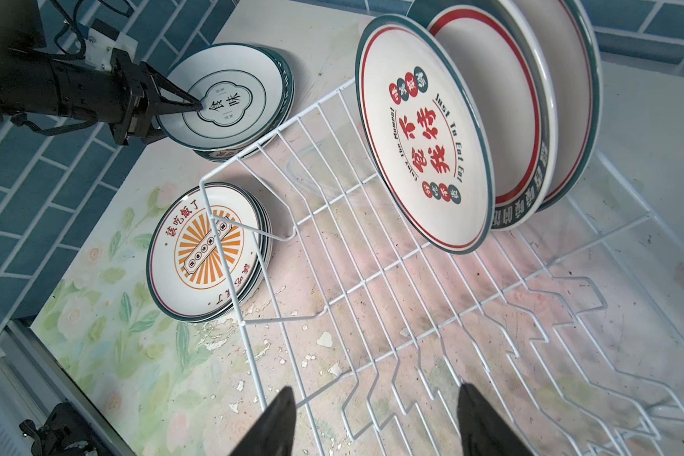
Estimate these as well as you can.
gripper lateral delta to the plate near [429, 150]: Right 0.057 m
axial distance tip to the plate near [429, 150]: 0.205 m
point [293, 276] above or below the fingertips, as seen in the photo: Above
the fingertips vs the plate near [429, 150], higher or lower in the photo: Lower
